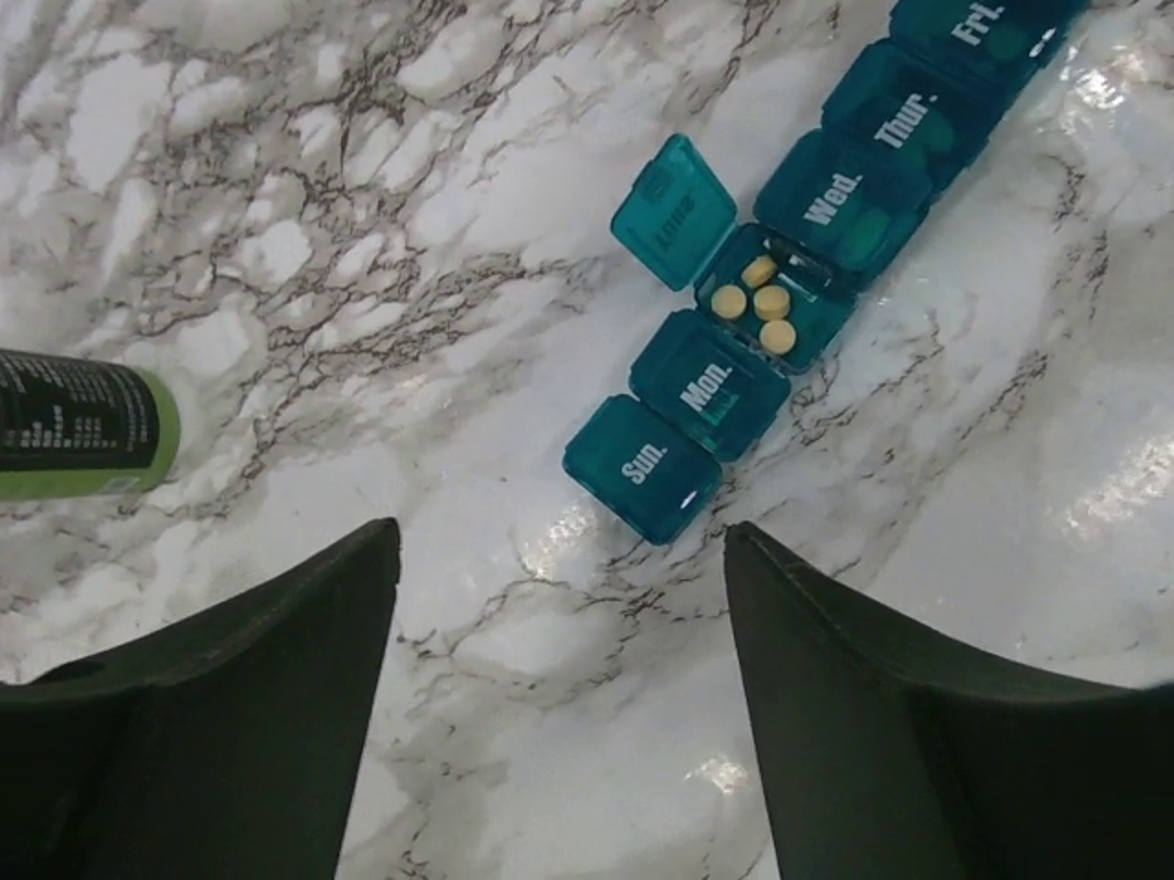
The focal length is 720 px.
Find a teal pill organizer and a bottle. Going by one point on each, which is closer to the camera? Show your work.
Teal pill organizer: at (653, 477), depth ≈ 19.6 cm
Bottle: at (87, 426), depth ≈ 23.4 cm
Depths: 19.6 < 23.4
Answer: teal pill organizer
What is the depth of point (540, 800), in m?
0.233
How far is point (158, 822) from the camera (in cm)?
6.8
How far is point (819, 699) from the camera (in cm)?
9.1
